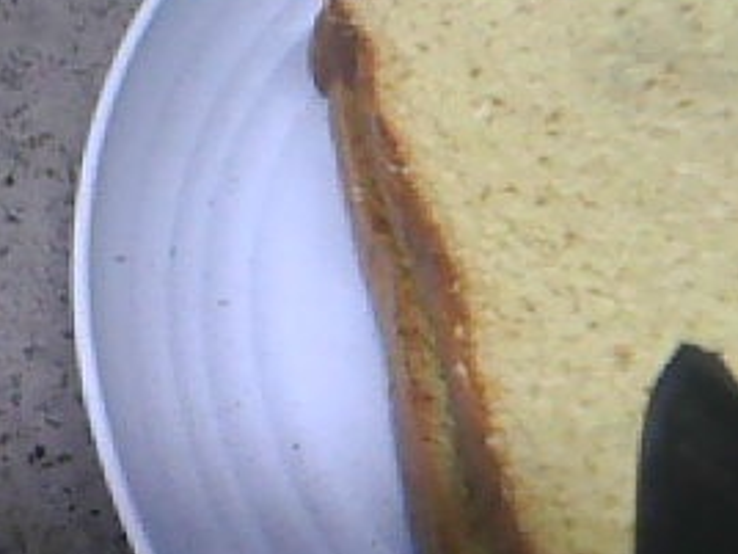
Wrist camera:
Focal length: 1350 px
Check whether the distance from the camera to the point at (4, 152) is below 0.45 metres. yes
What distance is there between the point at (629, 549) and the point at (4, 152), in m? 0.135
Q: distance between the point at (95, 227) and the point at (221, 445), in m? 0.042
